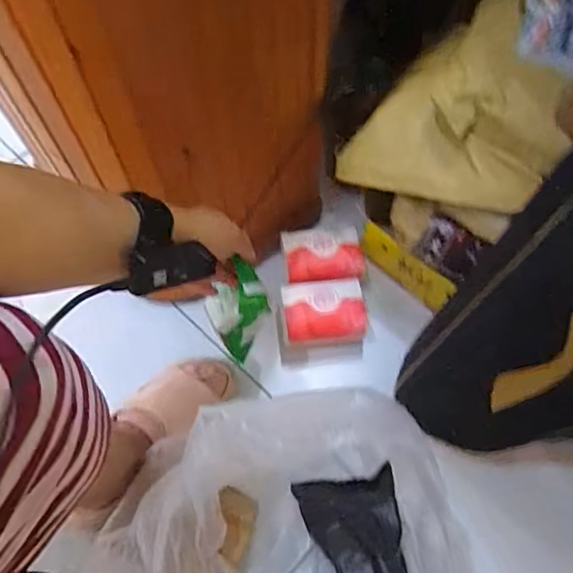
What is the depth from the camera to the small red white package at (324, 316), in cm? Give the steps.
Edges: (281, 312), (366, 312)
Actual span across the view ≈ 12.4 cm
Span in the image = 366 - 281 = 85 px
Focal length ≈ 540 px
Distance = focal length × actual span / span in the image = 540 × 12.4 / 85 = 78.8 cm
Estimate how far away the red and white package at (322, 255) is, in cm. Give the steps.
Edges: (284, 259), (362, 253)
Actual span across the view ≈ 12.1 cm
Span in the image = √((362 - 284)² + (259 - 253)²) = 78 px
Distance = focal length × actual span / span in the image = 540 × 12.1 / 78 = 83.8 cm
